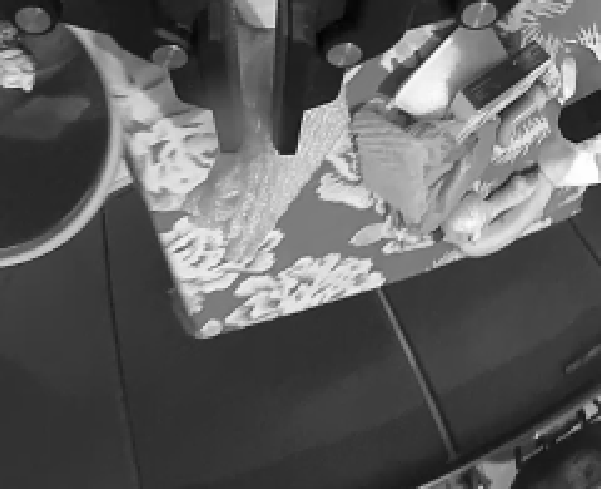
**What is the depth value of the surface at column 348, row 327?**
27 inches

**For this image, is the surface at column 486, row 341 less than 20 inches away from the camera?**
no

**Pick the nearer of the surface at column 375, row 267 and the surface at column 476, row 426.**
the surface at column 375, row 267

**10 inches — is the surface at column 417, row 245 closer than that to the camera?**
no

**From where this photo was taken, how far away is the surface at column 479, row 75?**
10 inches

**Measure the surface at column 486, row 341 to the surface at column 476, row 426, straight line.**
5 inches

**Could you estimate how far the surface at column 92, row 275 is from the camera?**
32 inches

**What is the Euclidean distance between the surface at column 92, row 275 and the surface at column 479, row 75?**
31 inches

